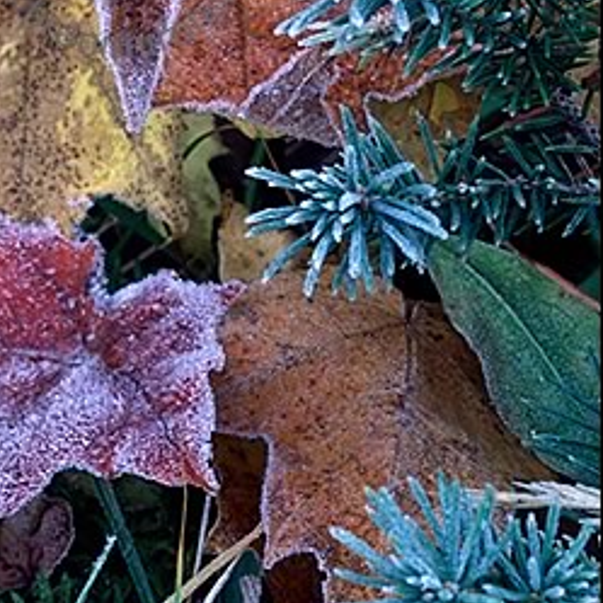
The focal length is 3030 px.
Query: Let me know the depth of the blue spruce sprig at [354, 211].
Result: ~43.4 cm
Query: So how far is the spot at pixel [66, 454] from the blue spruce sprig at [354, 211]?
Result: ~6.1 cm
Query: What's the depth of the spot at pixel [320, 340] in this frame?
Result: ~48.4 cm
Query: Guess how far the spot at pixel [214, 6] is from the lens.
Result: ~48.5 cm
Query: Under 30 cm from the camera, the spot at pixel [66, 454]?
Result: no
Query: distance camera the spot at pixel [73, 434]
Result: ~46.1 cm
